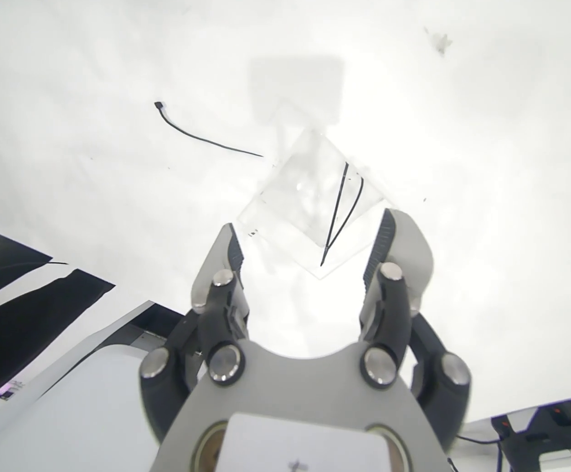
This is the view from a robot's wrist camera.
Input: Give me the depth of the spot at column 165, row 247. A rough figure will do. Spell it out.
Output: Ten inches
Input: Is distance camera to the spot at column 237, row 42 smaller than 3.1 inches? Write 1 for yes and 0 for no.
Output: 0
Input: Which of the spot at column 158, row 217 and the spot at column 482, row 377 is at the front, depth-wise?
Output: The spot at column 158, row 217
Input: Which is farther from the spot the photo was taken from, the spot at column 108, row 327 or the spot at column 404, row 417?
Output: The spot at column 108, row 327
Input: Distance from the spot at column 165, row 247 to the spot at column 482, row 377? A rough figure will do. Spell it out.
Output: Nineteen inches
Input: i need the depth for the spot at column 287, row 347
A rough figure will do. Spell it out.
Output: Thirteen inches
